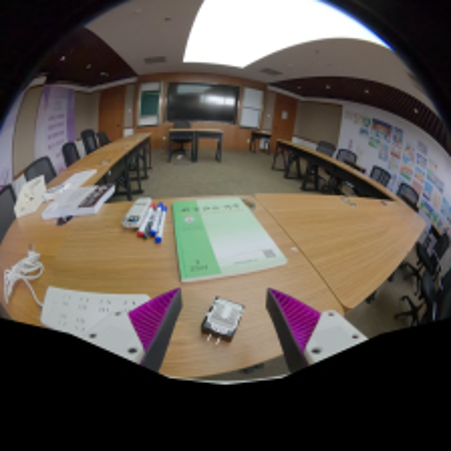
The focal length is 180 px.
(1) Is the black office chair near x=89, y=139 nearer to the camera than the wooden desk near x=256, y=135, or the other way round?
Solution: black office chair
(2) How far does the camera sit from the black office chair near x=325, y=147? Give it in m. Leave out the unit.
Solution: 3.576
